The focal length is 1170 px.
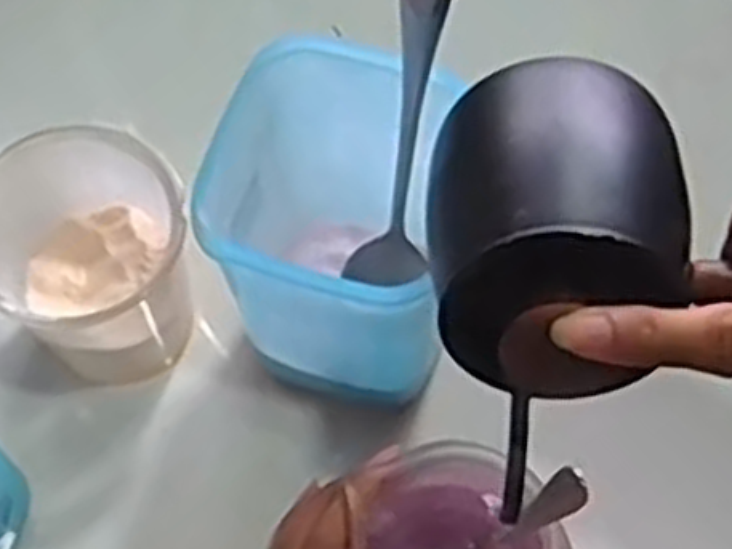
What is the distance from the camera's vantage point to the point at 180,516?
0.513 metres

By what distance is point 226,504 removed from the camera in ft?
1.695

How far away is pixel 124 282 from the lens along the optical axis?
1.652 ft

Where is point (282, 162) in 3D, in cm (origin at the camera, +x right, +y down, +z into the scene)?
(-3.5, -4.7, 49.7)

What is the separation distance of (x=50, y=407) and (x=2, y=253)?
0.251ft

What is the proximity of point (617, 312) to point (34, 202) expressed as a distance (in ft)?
0.965

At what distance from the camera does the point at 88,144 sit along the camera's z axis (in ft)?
1.562

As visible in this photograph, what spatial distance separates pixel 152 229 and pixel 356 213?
0.328 feet

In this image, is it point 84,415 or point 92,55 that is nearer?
point 84,415

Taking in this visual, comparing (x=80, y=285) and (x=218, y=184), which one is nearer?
(x=218, y=184)

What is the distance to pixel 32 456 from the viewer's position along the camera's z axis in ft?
1.717

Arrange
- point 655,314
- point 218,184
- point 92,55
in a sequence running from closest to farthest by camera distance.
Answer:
point 655,314
point 218,184
point 92,55

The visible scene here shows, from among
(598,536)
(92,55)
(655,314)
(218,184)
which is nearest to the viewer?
(655,314)

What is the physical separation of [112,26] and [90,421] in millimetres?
241

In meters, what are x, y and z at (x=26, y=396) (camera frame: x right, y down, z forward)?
(-0.154, 0.055, 0.534)

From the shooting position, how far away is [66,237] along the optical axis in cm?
51.7

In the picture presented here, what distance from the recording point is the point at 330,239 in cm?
54.7

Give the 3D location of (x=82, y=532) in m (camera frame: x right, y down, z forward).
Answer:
(-0.124, 0.112, 0.508)

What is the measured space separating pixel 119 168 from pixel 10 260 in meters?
0.065

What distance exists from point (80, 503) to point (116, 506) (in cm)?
1.6

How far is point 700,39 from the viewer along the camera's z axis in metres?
0.614

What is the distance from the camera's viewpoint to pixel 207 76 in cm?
68.2

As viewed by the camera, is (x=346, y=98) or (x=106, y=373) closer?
(x=346, y=98)
